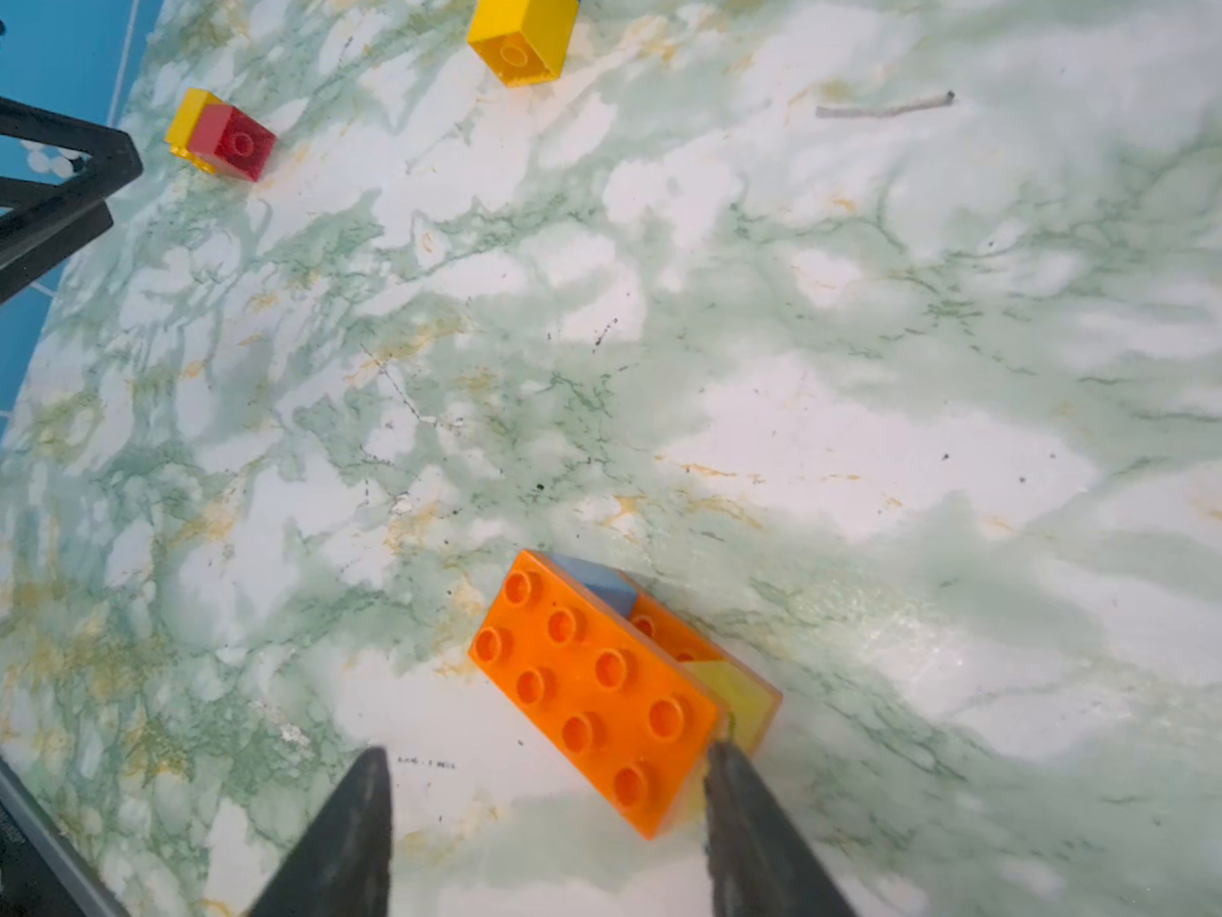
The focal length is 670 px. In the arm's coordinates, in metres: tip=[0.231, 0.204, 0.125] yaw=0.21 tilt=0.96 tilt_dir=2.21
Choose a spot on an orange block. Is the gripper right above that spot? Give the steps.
Orange block: pixel (603, 699)
Going straight down, the gripper lands at: (705, 757)
Gap right in the picture ~ -0.024 m
Gap up in the picture ~ 0.010 m
Picture right, in the arm's axes = (cos(yaw), sin(yaw)) = (cos(0.21), sin(0.21)) = (0.978, 0.208)
Picture up, in the arm's axes = (-sin(yaw), cos(yaw)) = (-0.208, 0.978)
Move = gap right * picture right + gap up * picture up = -0.024 * (0.978, 0.208) + 0.010 * (-0.208, 0.978) = (-0.026, 0.005) m
Goal = tip + move = (0.231, 0.204) + (-0.026, 0.005) = (0.205, 0.209) m
Length of the move = sqrt((-0.026)**2 + 0.005**2) = 0.026 m
Lined up (within 0.02 m)? 0.026 >= 0.02, so no
